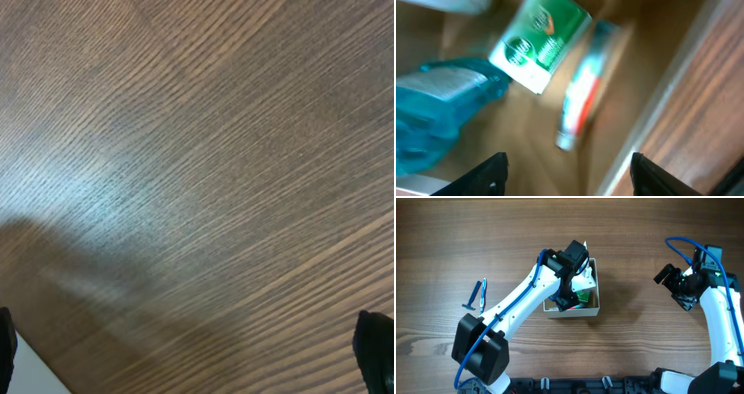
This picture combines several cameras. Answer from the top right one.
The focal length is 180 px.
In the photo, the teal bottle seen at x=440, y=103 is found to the left of the gripper.
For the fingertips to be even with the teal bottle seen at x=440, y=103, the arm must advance 1.4 centimeters.
